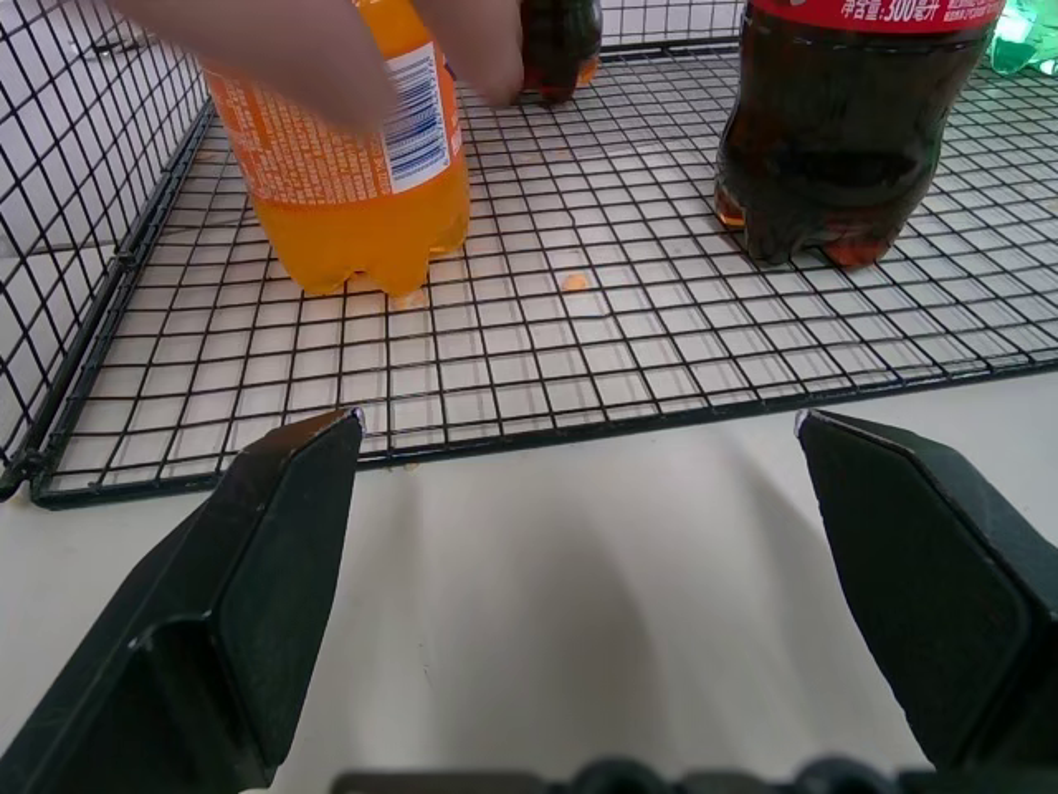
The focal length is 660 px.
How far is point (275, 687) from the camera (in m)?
0.07
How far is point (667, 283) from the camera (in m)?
0.20
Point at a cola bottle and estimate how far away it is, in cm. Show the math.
Pixel: (862, 126)
Endpoints: (735, 104), (941, 142)
Apparent span = √((941 − 735)² + (142 − 104)²) = 209 px
True span ≈ 5.7 cm
Depth = focal length × true span / apparent span = 660 × 5.7 / 209 = 18.0 cm
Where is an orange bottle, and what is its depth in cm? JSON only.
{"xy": [347, 166], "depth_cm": 16.6}
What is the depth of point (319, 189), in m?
0.17
